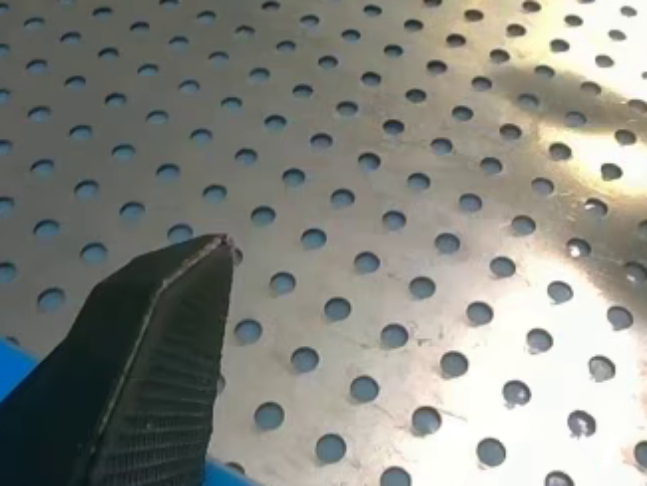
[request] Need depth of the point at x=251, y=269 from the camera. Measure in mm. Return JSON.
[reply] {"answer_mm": 193}
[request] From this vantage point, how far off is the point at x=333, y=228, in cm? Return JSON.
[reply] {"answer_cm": 20.0}
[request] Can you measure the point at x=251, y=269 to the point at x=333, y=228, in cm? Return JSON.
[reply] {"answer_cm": 2.4}
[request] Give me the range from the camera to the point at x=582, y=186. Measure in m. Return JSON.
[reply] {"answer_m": 0.209}
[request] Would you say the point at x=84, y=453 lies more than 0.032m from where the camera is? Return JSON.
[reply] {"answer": true}
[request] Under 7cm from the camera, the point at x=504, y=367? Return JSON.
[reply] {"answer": false}
